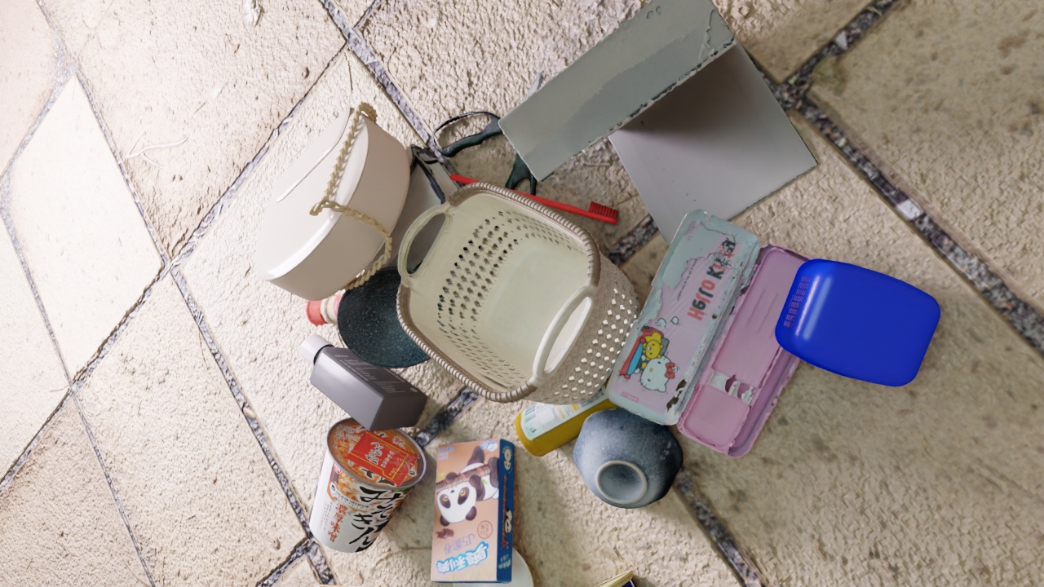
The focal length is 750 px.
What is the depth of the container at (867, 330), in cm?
63.6
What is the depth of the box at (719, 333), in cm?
70.2
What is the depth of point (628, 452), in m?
0.71
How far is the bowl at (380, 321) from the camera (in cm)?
90.3
